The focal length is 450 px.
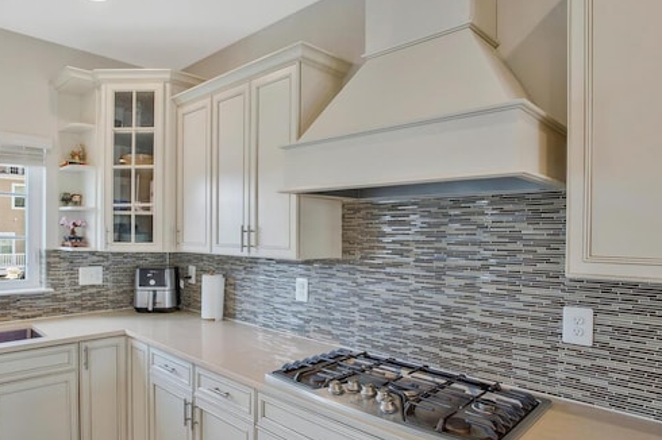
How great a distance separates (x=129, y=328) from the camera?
246cm

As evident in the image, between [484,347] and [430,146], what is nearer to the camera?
[430,146]

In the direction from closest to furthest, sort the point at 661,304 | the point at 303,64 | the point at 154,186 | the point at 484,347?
1. the point at 661,304
2. the point at 484,347
3. the point at 303,64
4. the point at 154,186

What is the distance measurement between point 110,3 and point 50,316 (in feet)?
6.25

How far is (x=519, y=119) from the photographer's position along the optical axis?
1.26 meters

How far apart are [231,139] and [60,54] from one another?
1428mm

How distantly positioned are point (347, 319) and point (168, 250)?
4.22ft

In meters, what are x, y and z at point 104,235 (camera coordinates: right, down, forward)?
(-1.40, 0.10, 2.66)

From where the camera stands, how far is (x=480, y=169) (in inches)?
51.5

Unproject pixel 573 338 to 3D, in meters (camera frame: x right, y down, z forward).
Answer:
(0.79, 0.39, 1.54)

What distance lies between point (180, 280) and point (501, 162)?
97.7 inches

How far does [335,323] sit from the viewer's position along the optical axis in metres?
2.21

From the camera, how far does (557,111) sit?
1.57m

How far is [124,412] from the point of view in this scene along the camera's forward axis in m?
2.43

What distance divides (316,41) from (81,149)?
172 centimetres

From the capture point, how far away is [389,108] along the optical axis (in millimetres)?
1564

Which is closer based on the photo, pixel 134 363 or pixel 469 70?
pixel 469 70

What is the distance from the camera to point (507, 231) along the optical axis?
1.68 m

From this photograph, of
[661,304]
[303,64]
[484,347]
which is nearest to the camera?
[661,304]

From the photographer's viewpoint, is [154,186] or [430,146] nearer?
[430,146]

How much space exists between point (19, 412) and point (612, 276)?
257cm

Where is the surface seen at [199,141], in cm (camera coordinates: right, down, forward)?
(-78, -47, 257)

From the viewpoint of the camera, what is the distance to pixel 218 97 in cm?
243
